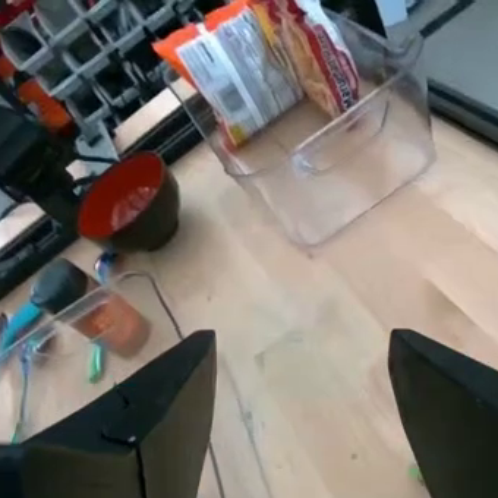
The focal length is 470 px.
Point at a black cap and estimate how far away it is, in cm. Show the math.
Location: (63, 283)
Opposite edges: (45, 309), (74, 265)
Size in pixels = √((74 − 45)² + (309 − 265)²) = 53 px
True size ≈ 4.1 cm
Distance = focal length × true size ÷ size in pixels = 470 × 4.1 ÷ 53 = 36.4 cm
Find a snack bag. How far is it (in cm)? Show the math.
Location: (218, 51)
Opposite edges: (200, 91), (267, 41)
Size in pixels = √((267 − 200)² + (91 − 41)²) = 84 px
True size ≈ 8.2 cm
Distance = focal length × true size ÷ size in pixels = 470 × 8.2 ÷ 84 = 45.9 cm
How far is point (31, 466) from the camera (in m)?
0.035
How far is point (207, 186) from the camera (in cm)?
53.0
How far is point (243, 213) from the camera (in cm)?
47.7
